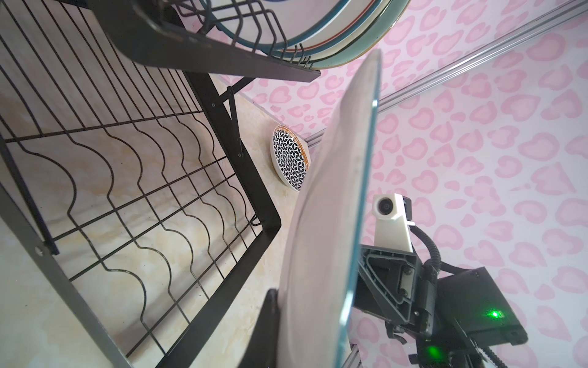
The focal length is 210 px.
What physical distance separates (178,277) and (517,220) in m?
0.806

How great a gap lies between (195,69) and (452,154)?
0.783 m

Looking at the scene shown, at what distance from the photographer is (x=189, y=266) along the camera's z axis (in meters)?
0.293

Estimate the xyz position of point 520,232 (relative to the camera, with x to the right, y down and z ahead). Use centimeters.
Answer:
(61.4, 12.1, 53.9)

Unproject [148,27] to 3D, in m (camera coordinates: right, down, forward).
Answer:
(-0.045, -0.047, 0.066)

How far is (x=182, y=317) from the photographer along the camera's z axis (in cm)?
26.9

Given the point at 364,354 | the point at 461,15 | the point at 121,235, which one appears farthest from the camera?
the point at 364,354

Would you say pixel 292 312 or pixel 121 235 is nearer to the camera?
pixel 292 312

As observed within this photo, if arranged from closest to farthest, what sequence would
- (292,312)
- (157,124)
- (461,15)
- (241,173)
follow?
(292,312) < (157,124) < (241,173) < (461,15)

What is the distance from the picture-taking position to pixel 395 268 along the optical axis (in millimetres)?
215

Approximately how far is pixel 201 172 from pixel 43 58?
0.675 feet

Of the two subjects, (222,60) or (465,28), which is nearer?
(222,60)

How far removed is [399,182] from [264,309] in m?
0.748

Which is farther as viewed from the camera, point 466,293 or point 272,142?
point 272,142

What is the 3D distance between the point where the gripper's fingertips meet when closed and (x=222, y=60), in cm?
11.3

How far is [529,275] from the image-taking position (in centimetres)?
52.0

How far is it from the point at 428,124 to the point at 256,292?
715mm

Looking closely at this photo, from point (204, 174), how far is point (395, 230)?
306 millimetres

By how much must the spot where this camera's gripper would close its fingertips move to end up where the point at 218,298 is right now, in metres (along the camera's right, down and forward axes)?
(-0.095, 0.098, 0.188)

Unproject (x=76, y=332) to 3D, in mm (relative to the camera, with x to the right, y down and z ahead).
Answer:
(-201, 133, 195)

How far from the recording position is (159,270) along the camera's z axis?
0.260 metres

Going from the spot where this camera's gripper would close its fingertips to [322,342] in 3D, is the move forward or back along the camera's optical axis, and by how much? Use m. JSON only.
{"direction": "back", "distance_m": 0.046}

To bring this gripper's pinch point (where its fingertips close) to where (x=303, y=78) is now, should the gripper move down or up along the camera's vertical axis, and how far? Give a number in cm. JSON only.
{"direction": "up", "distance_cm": 16.5}

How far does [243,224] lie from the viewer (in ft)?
1.336

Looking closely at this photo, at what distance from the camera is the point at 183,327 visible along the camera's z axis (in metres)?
0.268

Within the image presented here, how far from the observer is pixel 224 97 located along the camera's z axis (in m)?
0.354

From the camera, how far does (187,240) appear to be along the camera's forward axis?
28.9 cm
